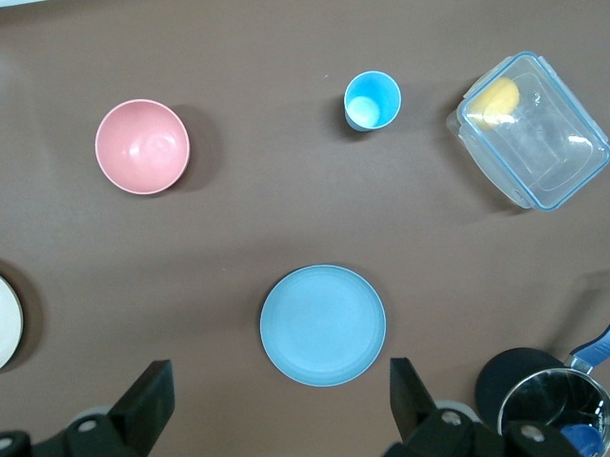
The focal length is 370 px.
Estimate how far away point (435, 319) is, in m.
0.604
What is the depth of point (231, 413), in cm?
61.8
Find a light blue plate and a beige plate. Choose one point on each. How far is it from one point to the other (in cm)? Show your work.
Light blue plate: pixel (323, 325), depth ≈ 60.1 cm
Beige plate: pixel (8, 325), depth ≈ 58.2 cm
Gap in the image plane ≈ 50.3 cm
Depth gap = 60.1 − 58.2 = 1.9 cm
Distance = √(gap in the image plane² + depth gap²) = √(50.3² + 1.9²) = 50.3 cm
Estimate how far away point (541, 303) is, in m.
0.601
